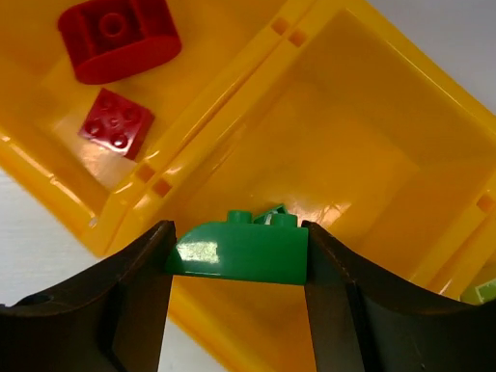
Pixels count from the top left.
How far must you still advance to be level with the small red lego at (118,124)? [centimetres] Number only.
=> 8
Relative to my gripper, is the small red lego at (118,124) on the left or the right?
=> left
